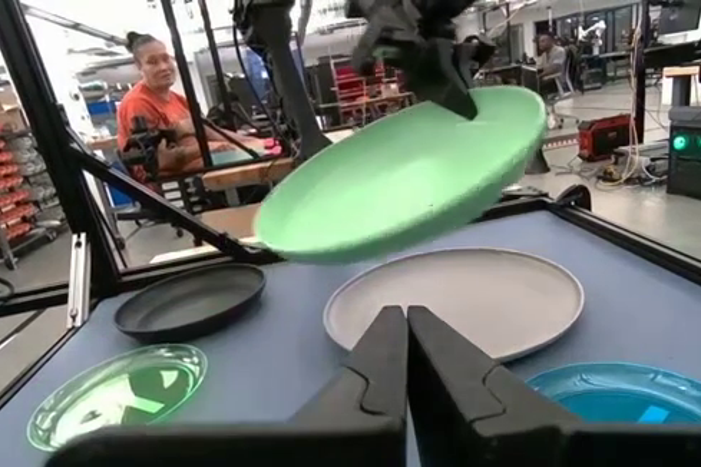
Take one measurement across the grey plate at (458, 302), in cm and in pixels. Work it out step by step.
Real size ≈ 26.4 cm
Edges: (334, 293), (582, 309)
Apparent size = √((582 - 334)² + (309 - 293)²) = 249 px
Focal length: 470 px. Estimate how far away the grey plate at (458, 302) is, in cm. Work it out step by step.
Depth = focal length · real size / apparent size = 470 · 26.4 / 249 = 49.8 cm
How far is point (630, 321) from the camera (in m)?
0.416
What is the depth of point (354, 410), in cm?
6.1
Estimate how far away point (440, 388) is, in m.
0.078
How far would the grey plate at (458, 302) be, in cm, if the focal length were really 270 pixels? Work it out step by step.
Depth = focal length · real size / apparent size = 270 · 26.4 / 249 = 28.6 cm
